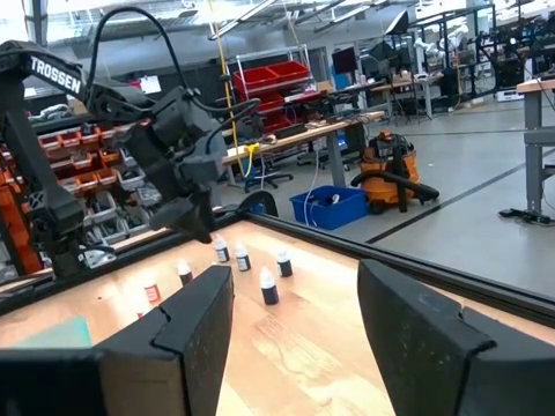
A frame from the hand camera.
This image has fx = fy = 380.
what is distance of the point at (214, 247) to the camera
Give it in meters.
About 0.709 meters
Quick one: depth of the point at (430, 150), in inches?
About 180.7 inches
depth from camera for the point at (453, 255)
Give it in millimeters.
About 2140 millimeters
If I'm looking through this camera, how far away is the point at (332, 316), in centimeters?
About 42.6 centimeters
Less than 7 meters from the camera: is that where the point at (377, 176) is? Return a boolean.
True
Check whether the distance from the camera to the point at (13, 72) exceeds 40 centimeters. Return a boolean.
True
